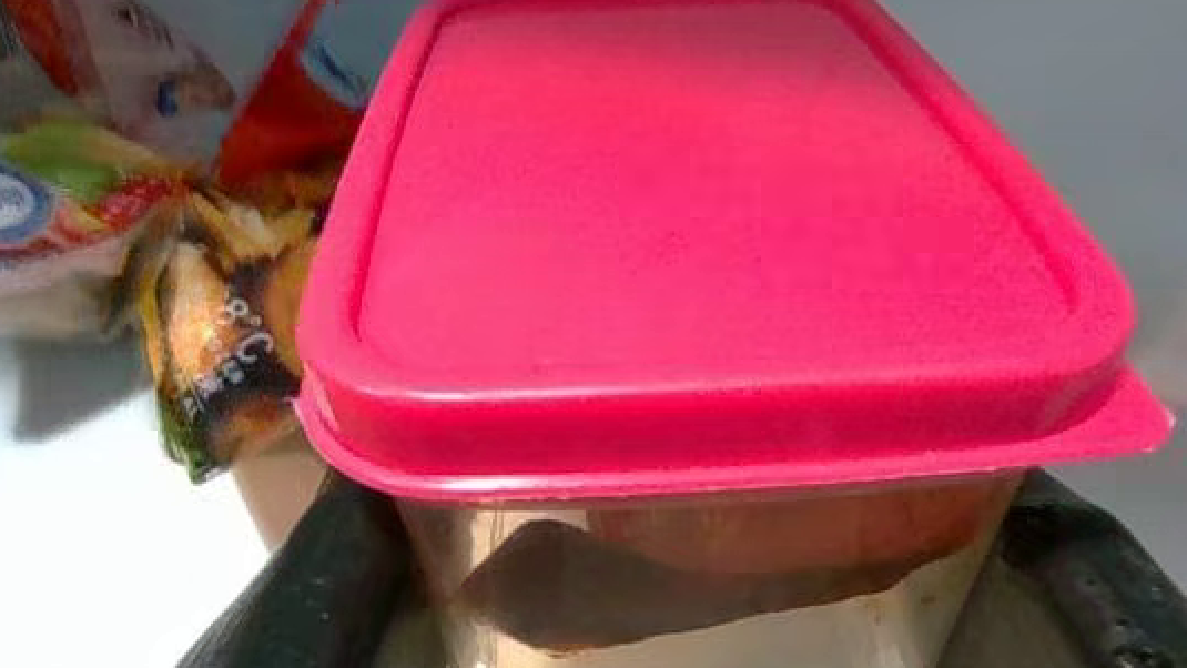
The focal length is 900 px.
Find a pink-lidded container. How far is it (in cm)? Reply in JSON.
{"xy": [699, 327], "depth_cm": 6.6}
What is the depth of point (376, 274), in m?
0.074
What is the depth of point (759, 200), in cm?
8.1
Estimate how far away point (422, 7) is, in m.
0.118
